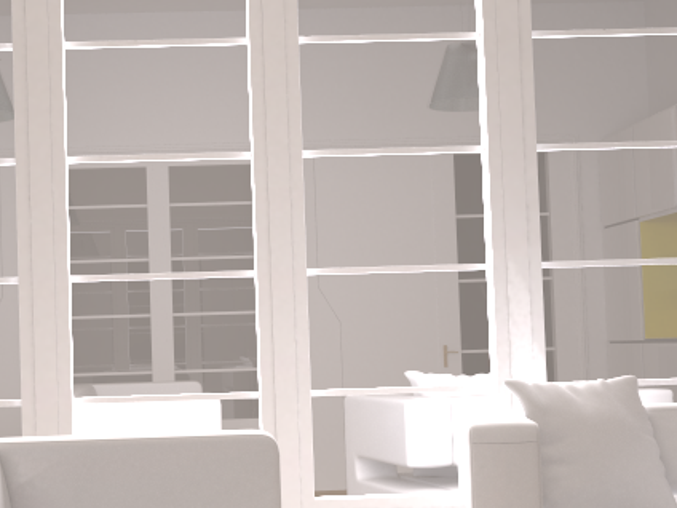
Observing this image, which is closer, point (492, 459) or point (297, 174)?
point (492, 459)

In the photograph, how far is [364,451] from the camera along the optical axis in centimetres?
481

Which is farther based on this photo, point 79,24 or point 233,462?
point 79,24

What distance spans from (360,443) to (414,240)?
71 centimetres

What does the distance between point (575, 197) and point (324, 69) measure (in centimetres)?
97

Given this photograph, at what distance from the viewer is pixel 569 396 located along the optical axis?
412 centimetres

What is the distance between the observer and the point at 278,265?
15.6 feet

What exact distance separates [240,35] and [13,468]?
2127 mm

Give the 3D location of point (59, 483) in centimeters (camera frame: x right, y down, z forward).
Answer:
(-63, 52, 318)

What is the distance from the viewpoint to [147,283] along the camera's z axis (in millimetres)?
4752

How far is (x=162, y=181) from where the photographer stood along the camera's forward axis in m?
4.78

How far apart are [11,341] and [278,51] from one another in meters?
1.33

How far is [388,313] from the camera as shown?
4.85 meters

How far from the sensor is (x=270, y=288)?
4.76 meters

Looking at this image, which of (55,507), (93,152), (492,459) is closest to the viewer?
(55,507)

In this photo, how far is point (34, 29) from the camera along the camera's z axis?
4.71m

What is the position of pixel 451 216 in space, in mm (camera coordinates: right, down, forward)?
(381, -127, 4902)

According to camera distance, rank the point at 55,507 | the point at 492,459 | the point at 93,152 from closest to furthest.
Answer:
the point at 55,507, the point at 492,459, the point at 93,152

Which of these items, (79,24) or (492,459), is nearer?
(492,459)

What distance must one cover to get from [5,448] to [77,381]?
1.54m

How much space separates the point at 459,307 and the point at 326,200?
1.91 feet

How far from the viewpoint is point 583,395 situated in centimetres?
415

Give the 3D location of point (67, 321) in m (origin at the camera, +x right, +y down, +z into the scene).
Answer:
(-0.90, 0.23, 4.67)
